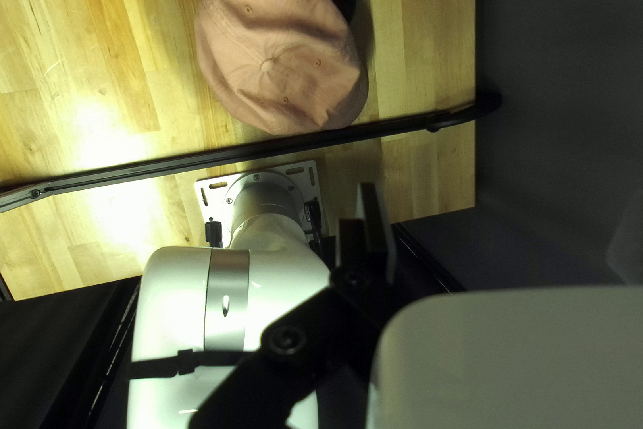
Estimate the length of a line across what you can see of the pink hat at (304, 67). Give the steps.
True span ~ 19.1 cm
Edges: (200, 67), (363, 67)
Span in the image = 363 - 200 = 163 px
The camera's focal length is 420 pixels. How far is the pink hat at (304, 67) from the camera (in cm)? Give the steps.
Depth = focal length * true span / span in the image = 420 * 19.1 / 163 = 49.2 cm
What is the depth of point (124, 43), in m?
0.560
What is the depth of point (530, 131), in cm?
57.4
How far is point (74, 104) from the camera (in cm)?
57.7
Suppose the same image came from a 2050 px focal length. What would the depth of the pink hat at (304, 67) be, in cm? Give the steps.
Depth = focal length * true span / span in the image = 2050 * 19.1 / 163 = 240.2 cm
